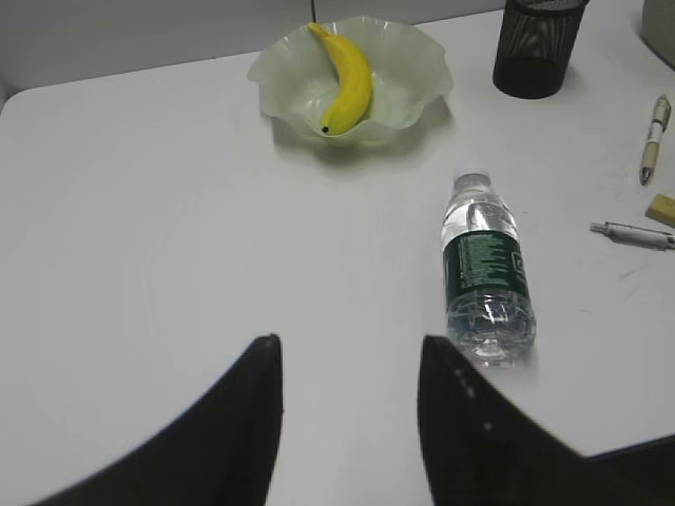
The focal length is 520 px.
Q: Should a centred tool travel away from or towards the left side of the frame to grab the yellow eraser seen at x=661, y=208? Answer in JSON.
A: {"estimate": "away from"}
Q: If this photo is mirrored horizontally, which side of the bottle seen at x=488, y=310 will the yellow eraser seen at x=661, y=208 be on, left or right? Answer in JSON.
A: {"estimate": "left"}
